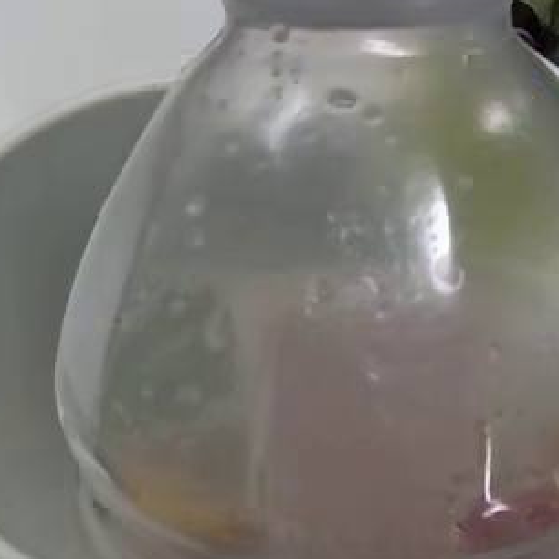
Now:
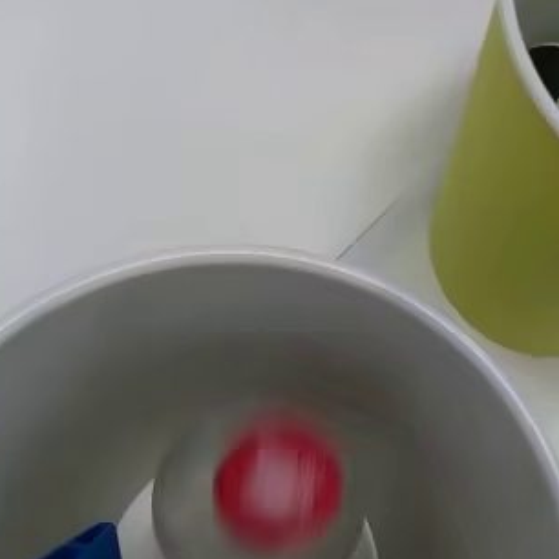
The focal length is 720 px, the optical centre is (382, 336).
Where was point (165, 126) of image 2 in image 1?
[175, 66]
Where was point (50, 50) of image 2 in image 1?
out of view
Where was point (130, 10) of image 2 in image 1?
out of view
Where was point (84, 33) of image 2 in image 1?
out of view
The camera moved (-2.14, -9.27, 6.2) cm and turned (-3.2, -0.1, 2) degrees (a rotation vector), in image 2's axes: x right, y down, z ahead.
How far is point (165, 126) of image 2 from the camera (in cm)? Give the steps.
In image 1: (175, 66)
Lens distortion: small
With the camera's turn undone = (175, 66) rotated by (3.2, 0.1, -2) degrees = (161, 27)
Disparity in y = 27 - 126 = -99 px
Pixels from centre = 27 - 336 = -309 px
Depth = (focal length × move down - pixels from centre × move ahead) / disparity = (720 × (-9.27) - (-309) × 6.2) / (-99) = (-6674.4 - (-1915.8)) / (-99) = -4758.6 / (-99) = 48.1 cm
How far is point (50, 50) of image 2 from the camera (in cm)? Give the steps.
In image 1: out of view, so can't triangulate
Depth ≈ 47.1 cm
